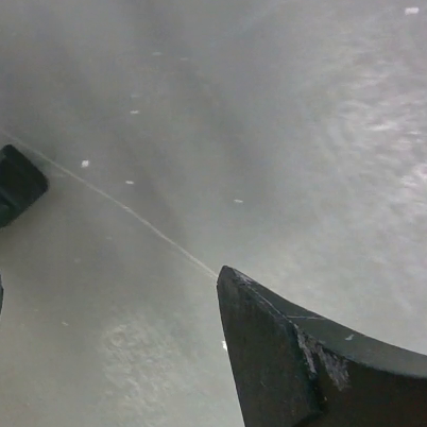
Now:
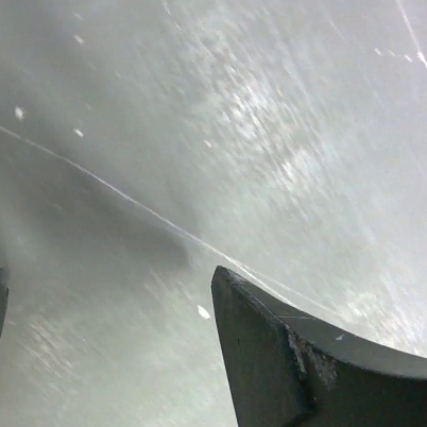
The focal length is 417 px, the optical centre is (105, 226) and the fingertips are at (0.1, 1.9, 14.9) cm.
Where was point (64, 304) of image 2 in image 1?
[106, 315]
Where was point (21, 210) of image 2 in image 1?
[80, 237]
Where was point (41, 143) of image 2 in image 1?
[99, 188]
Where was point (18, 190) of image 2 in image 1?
[79, 222]
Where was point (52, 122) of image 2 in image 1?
[109, 173]
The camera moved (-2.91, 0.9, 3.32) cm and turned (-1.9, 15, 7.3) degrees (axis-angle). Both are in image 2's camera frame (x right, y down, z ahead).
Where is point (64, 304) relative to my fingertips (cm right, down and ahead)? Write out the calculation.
In image 1: (106, 315)
Lens distortion: small
Corrected for the turn = (106, 315) rotated by (1.9, -15, -7.3) degrees = (6, 309)
Parallax in x = 6 − 64 = -58 px
Pixels from centre = 6 − 105 = -99 px
Depth = (focal length × move right − pixels from centre × move ahead) / parallax = (417 × (-2.91) − (-99) × 3.32) / (-58) = (-1213.47 − (-328.68)) / (-58) = -884.79 / (-58) = 15.3 cm
Right of the camera = (x − centre x) × depth / focal length = (64 − 105) × 15.3 / 417 = -1.5 cm
Down from the camera = (y − centre y) × depth / focal length = (304 − 226) × 15.3 / 417 = 2.9 cm
From the fingertips = (right, down, depth) − fingertips = (-1.5, 2.9, 15.3) − (0.1, 1.9, 14.9) = (-1.6, 1.0, 0.4) cm
Would closing now pinch that exact spot? yes
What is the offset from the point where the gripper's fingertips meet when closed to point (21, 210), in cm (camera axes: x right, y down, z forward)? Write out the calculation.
In image 1: (80, 237)
Lens distortion: small
Corrected for the turn = (80, 237) rotated by (1.9, -15, -7.3) degrees = (-33, 234)
Parallax in x = -33 − 21 = -54 px
Pixels from centre = -33 − 105 = -138 px
Depth = (focal length × move right − pixels from centre × move ahead) / parallax = (417 × (-2.91) − (-138) × 3.32) / (-54) = (-1213.47 − (-458.16)) / (-54) = -755.31 / (-54) = 14.0 cm
Right of the camera = (x − centre x) × depth / focal length = (21 − 105) × 14.0 / 417 = -2.8 cm
Down from the camera = (y − centre y) × depth / focal length = (210 − 226) × 14.0 / 417 = -0.5 cm
From the fingertips = (right, down, depth) − fingertips = (-2.8, -0.5, 14.0) − (0.1, 1.9, 14.9) = (-2.9, -2.4, -0.9) cm
Would closing now pinch that exact spot? no
